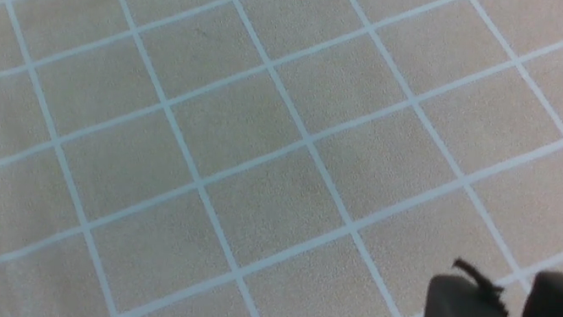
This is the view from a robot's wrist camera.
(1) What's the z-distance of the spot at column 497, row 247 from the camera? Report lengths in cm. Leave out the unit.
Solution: 30.3
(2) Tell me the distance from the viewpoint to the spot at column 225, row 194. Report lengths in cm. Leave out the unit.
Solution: 30.8
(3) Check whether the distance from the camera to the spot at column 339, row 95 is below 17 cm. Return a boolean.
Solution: false
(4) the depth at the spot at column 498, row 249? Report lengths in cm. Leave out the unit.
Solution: 30.3
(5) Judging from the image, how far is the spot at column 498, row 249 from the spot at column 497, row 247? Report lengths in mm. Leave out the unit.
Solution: 1
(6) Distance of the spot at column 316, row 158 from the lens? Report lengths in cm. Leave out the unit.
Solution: 31.6
